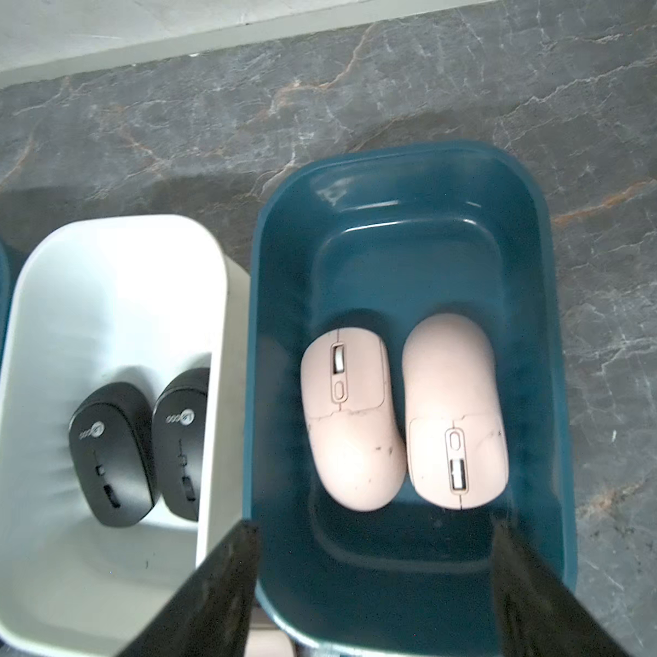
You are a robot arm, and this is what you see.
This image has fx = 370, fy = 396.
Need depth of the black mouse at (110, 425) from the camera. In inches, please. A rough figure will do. approx. 10 inches
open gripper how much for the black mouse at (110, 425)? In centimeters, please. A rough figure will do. approx. 5 centimeters
